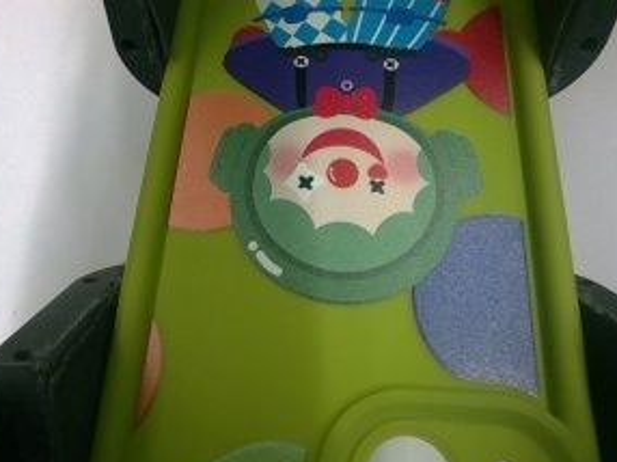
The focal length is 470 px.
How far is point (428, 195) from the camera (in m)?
0.076
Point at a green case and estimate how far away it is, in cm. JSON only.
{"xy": [346, 374], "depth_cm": 6.8}
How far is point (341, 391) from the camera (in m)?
0.067
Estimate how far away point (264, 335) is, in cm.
7.0
